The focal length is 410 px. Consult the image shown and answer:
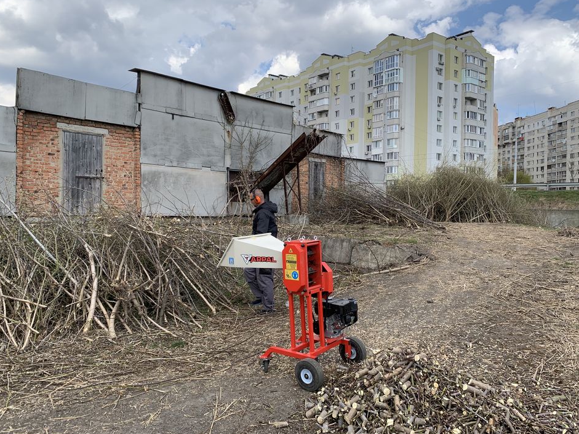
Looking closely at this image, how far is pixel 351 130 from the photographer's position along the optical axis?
55.2m

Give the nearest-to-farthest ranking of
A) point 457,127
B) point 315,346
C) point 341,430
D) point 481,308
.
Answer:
point 341,430, point 315,346, point 481,308, point 457,127

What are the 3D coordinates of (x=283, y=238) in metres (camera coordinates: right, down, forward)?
(-0.13, 0.45, 8.52)

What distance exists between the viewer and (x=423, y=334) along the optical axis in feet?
14.2

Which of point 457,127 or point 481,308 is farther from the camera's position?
point 457,127

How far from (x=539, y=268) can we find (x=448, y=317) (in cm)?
318

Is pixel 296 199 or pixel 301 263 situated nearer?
pixel 301 263

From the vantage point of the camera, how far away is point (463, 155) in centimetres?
1913

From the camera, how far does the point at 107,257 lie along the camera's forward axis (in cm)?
505

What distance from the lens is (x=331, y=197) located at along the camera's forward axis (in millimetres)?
12388

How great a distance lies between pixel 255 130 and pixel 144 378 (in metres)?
11.2

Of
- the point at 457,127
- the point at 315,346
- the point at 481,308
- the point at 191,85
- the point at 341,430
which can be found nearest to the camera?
the point at 341,430

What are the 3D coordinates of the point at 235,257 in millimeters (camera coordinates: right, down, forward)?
(-483, 368, 3705)

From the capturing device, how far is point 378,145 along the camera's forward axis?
51.5 m

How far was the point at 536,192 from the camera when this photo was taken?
94.4ft

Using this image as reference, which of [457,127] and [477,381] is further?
[457,127]

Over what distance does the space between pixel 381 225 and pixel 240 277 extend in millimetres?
5299

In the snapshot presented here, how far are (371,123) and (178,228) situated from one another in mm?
49976

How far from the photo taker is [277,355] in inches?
159

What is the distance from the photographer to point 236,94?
43.2ft

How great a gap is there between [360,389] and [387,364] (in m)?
0.30

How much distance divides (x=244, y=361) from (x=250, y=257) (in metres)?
1.06

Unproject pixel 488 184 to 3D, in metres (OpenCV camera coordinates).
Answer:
(6.52, -1.08, 13.62)
